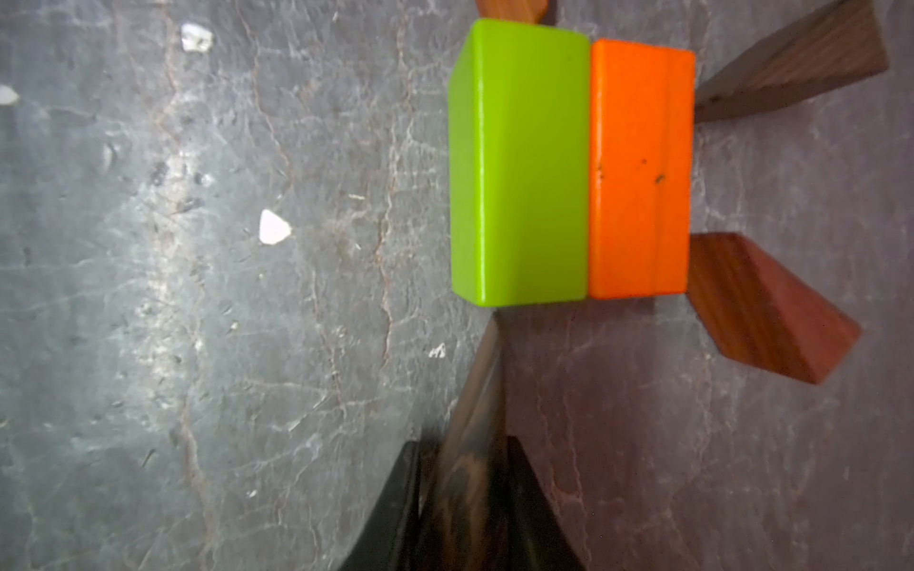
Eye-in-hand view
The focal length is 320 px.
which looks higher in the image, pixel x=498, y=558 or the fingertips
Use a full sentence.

The fingertips are higher in the image.

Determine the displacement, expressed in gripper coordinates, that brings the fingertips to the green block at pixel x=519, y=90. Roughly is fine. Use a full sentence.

Go 15 mm to the right, 91 mm up and 21 mm forward.

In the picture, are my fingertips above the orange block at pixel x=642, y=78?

No.

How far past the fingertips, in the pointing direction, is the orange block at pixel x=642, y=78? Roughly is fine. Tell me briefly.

30 mm from the fingertips.

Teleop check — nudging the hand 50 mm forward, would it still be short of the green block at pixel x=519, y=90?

No.

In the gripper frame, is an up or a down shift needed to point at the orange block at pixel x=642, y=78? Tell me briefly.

Move up.

